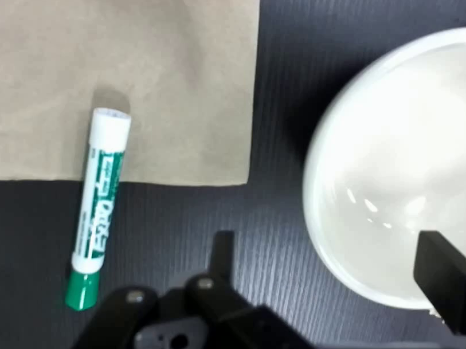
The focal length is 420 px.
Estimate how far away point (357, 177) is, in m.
0.24
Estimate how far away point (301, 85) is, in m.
0.22
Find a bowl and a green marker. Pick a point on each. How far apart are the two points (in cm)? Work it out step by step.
Bowl: at (451, 152), depth ≈ 24.2 cm
Green marker: at (112, 121), depth ≈ 20.4 cm
Difference in the image plane ≈ 18.3 cm
Depth difference = 24.2 - 20.4 = 3.8 cm
Straight-line distance = √(difference in the image plane² + depth difference²) = √(18.3² + 3.8²) = 18.7 cm
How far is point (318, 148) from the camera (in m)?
0.20
